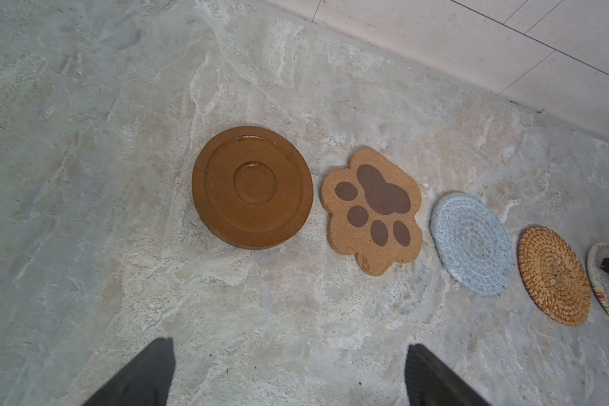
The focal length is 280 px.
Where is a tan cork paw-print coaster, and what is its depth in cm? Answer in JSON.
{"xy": [372, 209], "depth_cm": 28.8}
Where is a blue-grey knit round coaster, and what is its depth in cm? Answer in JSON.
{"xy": [470, 243], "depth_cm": 31.2}
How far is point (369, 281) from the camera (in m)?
0.267
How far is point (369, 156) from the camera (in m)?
0.311
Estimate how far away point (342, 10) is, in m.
0.379
